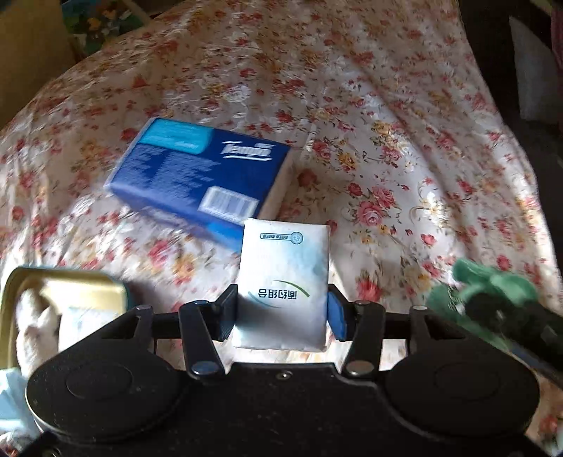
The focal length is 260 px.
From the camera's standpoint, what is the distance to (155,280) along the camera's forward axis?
0.22 meters

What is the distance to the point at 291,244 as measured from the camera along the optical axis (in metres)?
0.14

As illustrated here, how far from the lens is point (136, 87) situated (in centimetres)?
31.4

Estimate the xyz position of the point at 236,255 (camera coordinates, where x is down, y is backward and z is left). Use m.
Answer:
(0.023, -0.231, 0.042)

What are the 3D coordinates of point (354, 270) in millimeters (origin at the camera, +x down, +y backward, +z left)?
(36, -223, -61)

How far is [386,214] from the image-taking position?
0.820 ft

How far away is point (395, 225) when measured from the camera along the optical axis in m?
0.24

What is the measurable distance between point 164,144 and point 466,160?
0.37 meters

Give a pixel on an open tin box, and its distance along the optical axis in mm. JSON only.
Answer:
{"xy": [63, 281], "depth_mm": 208}

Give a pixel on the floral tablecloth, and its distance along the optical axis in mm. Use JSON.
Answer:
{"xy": [386, 123], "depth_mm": 309}

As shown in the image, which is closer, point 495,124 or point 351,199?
point 351,199

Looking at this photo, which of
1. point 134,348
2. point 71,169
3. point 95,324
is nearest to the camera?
point 134,348

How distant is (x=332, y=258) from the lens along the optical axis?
0.750ft

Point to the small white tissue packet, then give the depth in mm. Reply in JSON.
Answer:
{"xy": [283, 288], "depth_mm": 134}

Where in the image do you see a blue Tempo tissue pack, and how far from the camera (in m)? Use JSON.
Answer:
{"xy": [202, 179], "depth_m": 0.196}

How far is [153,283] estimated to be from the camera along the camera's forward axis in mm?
221

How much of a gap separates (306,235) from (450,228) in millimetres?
171

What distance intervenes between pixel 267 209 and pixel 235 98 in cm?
22.4

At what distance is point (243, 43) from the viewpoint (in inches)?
15.34

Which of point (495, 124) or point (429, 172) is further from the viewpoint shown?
point (495, 124)

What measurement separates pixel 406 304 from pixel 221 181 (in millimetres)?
185
